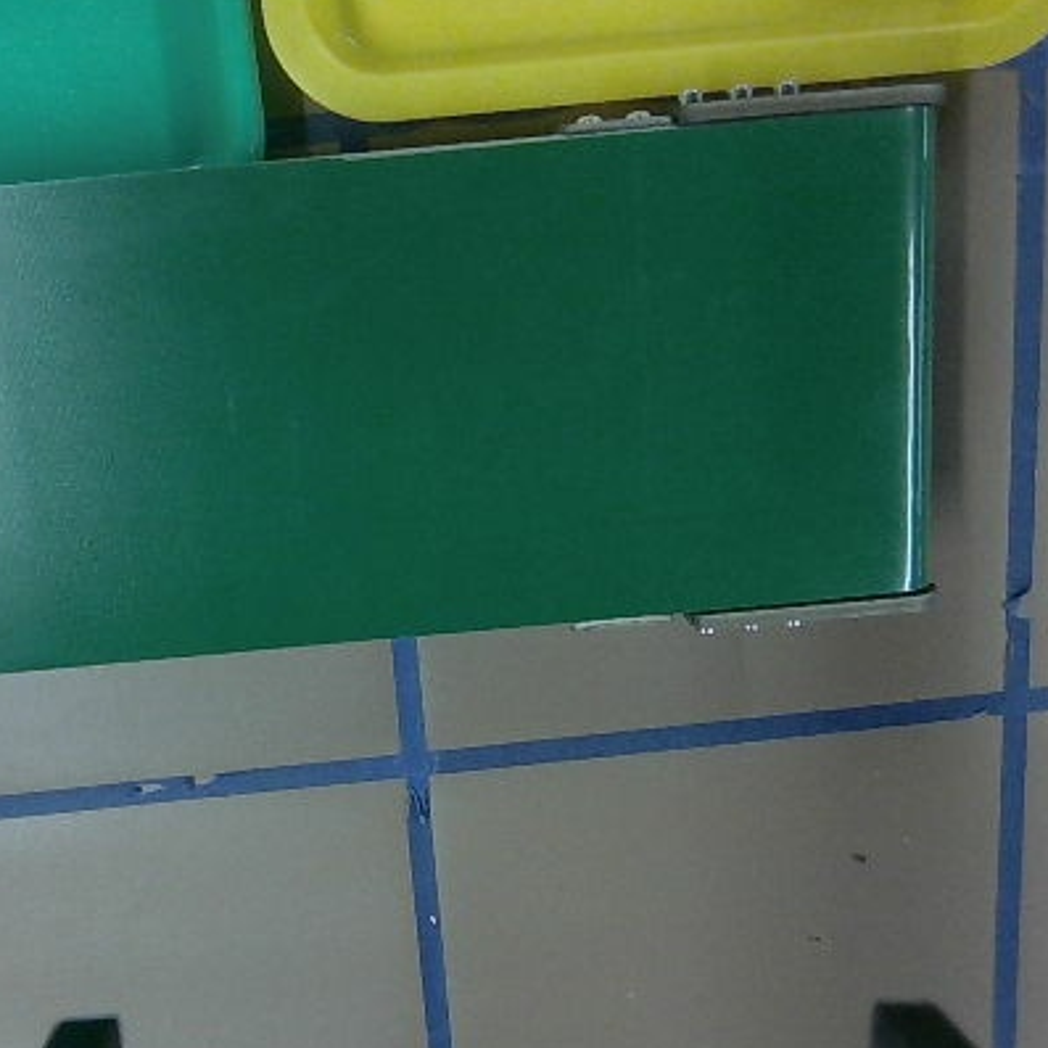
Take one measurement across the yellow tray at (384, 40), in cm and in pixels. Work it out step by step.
True span ≈ 24.5 cm
Opposite edges: (273, 40), (1036, 40)
Span in pixels = 1036 - 273 = 763 px
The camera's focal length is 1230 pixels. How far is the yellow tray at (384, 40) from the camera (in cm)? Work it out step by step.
Depth = focal length × true span / span in pixels = 1230 × 24.5 / 763 = 39.5 cm
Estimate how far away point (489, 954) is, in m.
0.51
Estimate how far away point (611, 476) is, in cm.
38.6
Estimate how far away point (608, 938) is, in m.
0.51
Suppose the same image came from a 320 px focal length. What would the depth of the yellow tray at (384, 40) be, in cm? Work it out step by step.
Depth = focal length × true span / span in pixels = 320 × 24.5 / 763 = 10.3 cm
